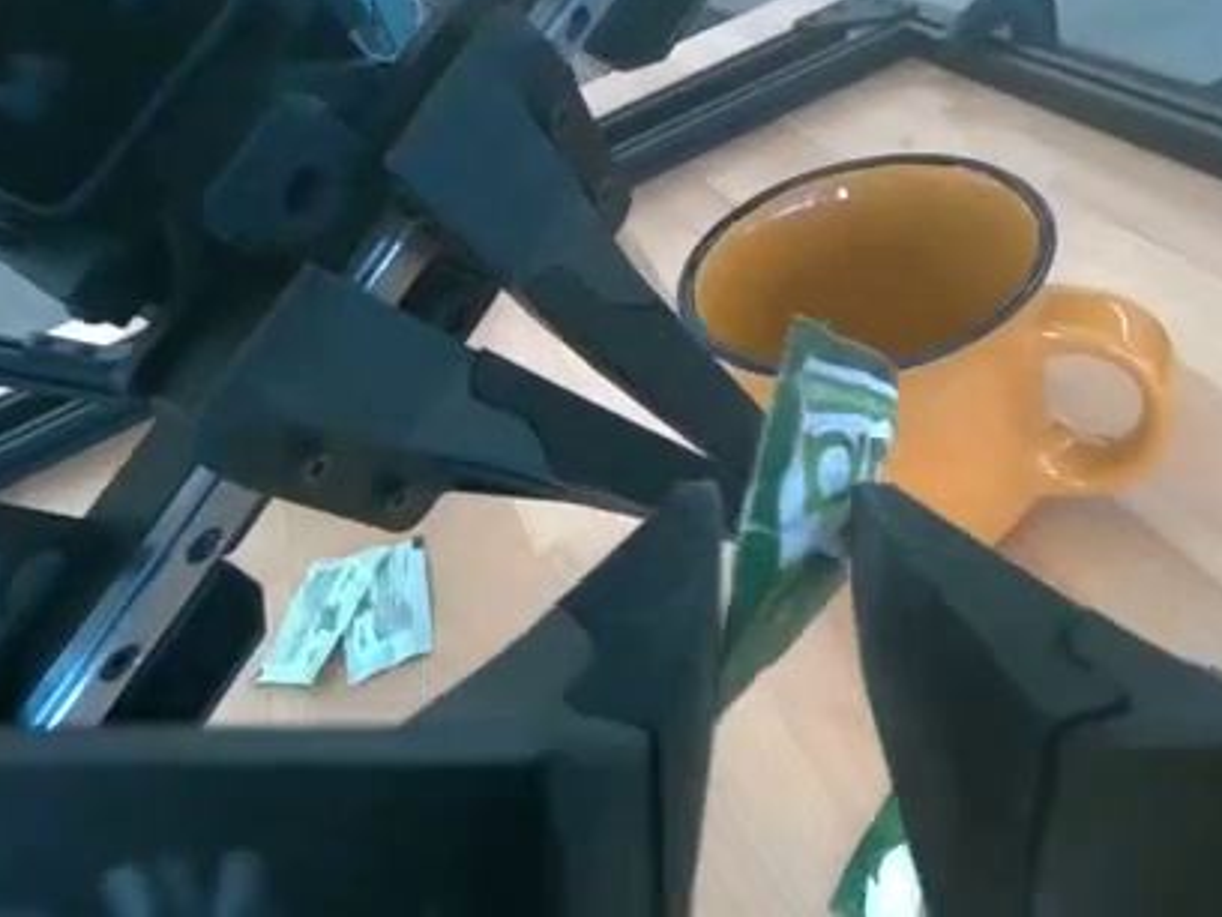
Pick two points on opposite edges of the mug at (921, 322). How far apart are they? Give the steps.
Real size ~ 13.8 cm
Endpoints: (788, 179), (1080, 493)
Size in the image = sqrt((1080 - 788)**2 + (493 - 179)**2) = 429 px
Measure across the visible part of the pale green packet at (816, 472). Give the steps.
Real size ~ 4.0 cm
Endpoints: (764, 667), (852, 343)
Size in the image = sqrt((852 - 764)**2 + (667 - 343)**2) = 336 px
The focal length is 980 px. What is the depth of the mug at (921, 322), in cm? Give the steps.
Distance = focal length * real size / size in the image = 980 * 13.8 / 429 = 31.5 cm
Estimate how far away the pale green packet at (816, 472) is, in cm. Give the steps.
Distance = focal length * real size / size in the image = 980 * 4.0 / 336 = 11.7 cm
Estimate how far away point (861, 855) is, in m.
0.248
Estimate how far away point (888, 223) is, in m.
0.322
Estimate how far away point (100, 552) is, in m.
0.140
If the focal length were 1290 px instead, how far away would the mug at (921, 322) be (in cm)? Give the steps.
Distance = focal length * real size / size in the image = 1290 * 13.8 / 429 = 41.5 cm
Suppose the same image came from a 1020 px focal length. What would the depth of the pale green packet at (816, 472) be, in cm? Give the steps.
Distance = focal length * real size / size in the image = 1020 * 4.0 / 336 = 12.1 cm
